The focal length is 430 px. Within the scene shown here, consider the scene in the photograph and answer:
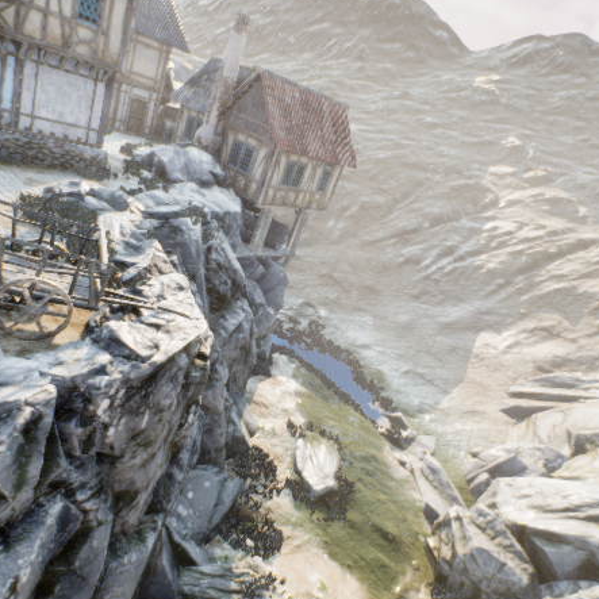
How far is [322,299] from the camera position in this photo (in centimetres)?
3806

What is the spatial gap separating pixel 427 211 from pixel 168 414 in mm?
48670

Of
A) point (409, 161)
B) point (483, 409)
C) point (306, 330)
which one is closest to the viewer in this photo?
point (483, 409)

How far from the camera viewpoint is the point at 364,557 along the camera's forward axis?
15630 millimetres

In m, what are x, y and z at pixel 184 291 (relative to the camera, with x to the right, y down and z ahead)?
(-2.67, -0.19, 9.79)

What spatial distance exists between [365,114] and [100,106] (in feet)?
224

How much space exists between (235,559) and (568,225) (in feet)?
180

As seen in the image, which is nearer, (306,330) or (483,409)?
(483,409)

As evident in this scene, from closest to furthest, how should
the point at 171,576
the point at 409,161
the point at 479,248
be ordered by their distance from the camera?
the point at 171,576 < the point at 479,248 < the point at 409,161

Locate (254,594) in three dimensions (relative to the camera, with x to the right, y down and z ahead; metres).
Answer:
(-1.26, 8.04, 11.85)

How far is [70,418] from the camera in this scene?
6486 mm

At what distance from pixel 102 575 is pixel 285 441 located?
36.9ft

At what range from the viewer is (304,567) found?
13811mm

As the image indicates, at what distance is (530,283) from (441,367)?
15821 mm

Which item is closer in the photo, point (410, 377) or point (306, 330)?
point (410, 377)

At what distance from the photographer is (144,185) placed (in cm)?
1797

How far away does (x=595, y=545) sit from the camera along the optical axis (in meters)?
16.3

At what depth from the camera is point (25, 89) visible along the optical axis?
1416 cm

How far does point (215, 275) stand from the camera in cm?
1640

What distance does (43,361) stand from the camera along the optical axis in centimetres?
653

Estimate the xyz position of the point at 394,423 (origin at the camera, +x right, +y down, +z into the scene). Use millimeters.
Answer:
(5537, 7385, 26285)

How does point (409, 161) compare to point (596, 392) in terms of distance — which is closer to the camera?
point (596, 392)

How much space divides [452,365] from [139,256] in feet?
92.9
